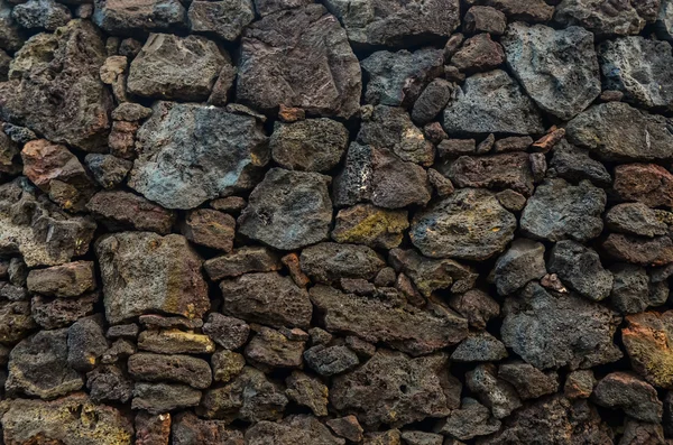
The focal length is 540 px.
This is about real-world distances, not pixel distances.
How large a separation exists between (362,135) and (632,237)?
6.00 ft

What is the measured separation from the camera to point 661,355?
10.8 feet

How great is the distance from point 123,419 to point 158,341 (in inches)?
19.9

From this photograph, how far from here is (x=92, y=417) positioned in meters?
3.19

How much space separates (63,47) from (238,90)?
1209 millimetres

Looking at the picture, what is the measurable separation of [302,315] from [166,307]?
829mm

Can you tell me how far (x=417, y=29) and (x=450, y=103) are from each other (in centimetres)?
55

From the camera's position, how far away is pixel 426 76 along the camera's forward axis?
11.7ft

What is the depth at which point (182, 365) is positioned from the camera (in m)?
3.22

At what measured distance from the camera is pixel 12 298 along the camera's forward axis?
334 centimetres

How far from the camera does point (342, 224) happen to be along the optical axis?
11.4ft

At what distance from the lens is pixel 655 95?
3627mm

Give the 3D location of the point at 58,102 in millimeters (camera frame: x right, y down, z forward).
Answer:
(-1828, -790, 3545)

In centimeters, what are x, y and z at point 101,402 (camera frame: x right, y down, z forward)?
(-140, 107, 320)

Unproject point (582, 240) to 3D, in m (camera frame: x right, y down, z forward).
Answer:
(1.54, 0.11, 3.38)

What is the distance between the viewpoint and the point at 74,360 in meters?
3.20

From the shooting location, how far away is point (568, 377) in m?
3.30

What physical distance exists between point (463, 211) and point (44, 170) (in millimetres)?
2682
